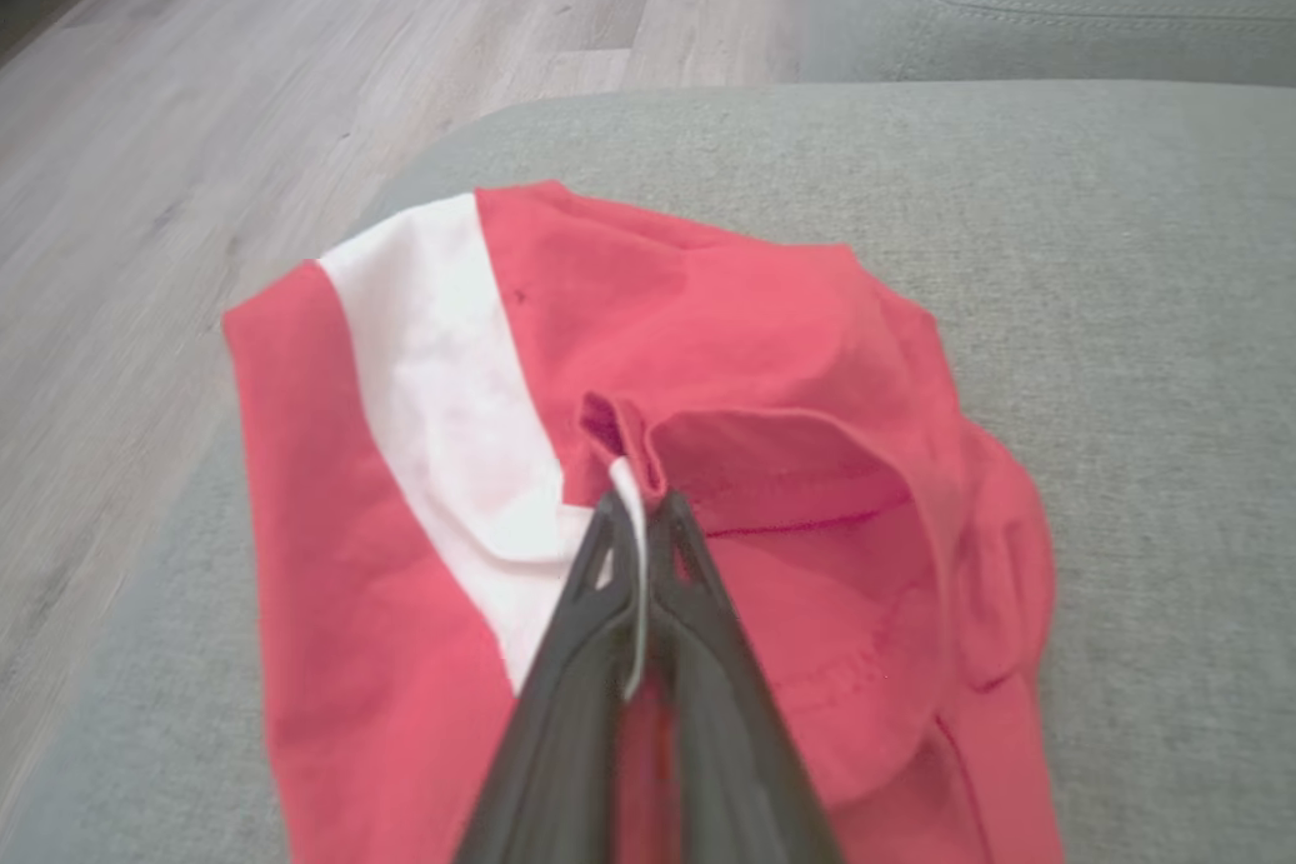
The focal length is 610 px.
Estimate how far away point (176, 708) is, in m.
0.15
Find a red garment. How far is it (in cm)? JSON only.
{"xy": [790, 343], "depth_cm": 11.4}
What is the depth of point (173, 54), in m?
1.19
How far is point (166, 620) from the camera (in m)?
0.17
